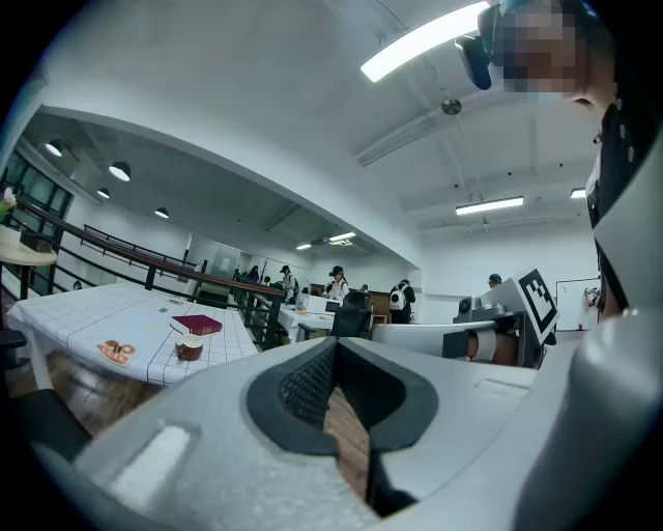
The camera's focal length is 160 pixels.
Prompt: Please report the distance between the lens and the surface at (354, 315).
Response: That's 53.2 in.

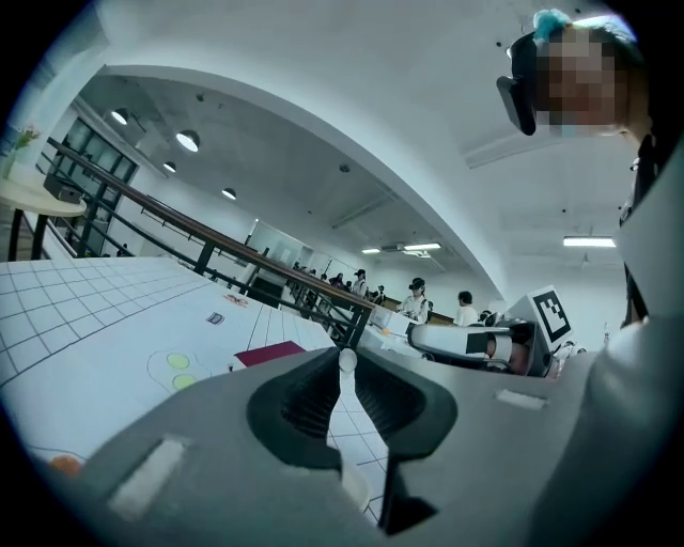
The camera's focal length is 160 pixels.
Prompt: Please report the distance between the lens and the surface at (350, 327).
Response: That's 52.1 in.

